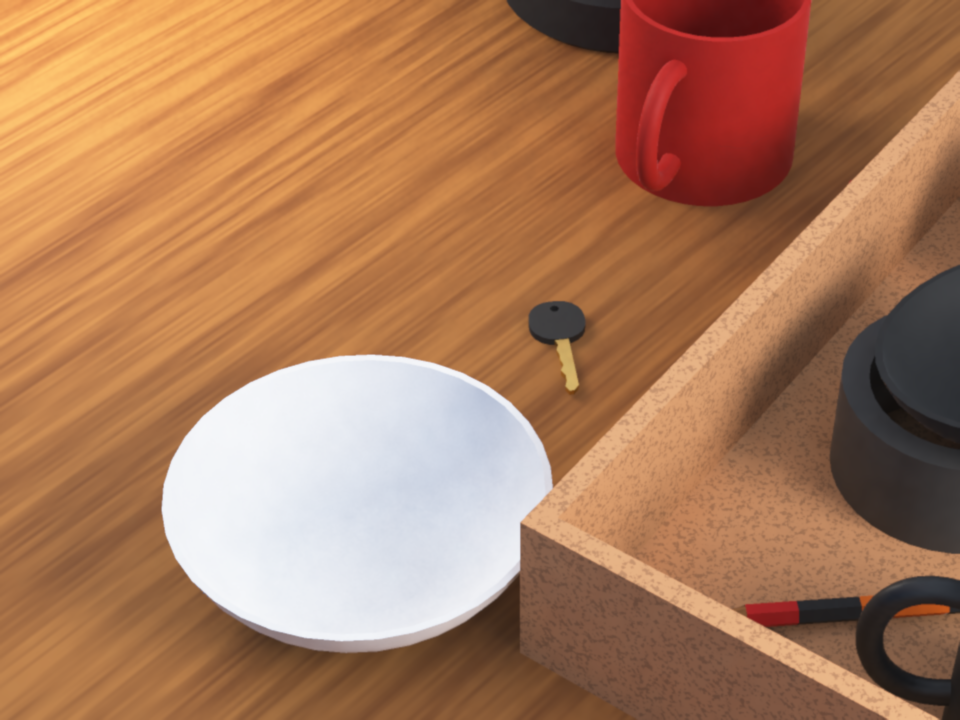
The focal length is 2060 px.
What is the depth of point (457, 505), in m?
0.849
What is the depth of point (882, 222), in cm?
91.9
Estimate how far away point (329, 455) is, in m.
0.865
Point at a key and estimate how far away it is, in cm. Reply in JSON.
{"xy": [559, 333], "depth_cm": 93.0}
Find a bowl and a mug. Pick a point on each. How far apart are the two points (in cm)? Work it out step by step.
Bowl: at (355, 501), depth ≈ 85.5 cm
Mug: at (709, 96), depth ≈ 95.6 cm
Offset across the image ≈ 24.0 cm
Depth offset = 95.6 − 85.5 = 10.1 cm
Distance = √(offset across the image² + depth offset²) = √(24.0² + 10.1²) = 26.0 cm
